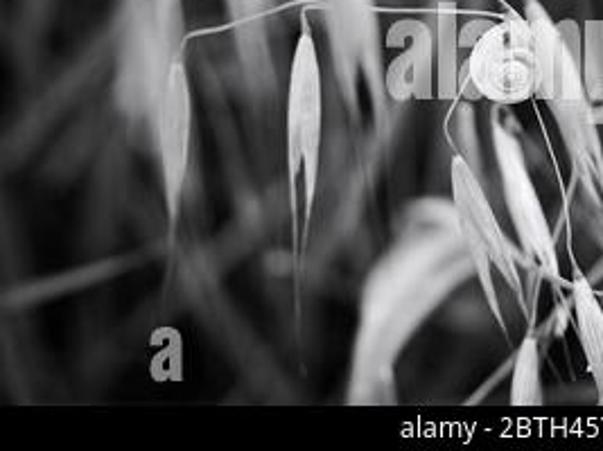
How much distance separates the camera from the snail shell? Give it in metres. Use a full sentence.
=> The snail shell sits 0.245 metres from the camera.
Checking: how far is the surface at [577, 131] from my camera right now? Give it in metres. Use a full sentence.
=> Along the camera's viewing axis, the surface at [577, 131] is 0.250 metres out.
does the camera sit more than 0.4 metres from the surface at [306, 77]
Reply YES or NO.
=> NO.
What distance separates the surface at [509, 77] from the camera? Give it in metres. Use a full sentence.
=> From the lens, the surface at [509, 77] is about 0.246 metres away.
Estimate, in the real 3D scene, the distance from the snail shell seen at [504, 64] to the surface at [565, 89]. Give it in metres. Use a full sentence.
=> The straight-line distance between the snail shell seen at [504, 64] and the surface at [565, 89] is 0.013 metres.
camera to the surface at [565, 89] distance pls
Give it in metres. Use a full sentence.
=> The camera is separated from the surface at [565, 89] by 0.253 metres.
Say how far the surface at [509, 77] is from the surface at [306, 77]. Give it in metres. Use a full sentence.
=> The estimated distance from the surface at [306, 77] to the surface at [509, 77] is 0.031 metres.
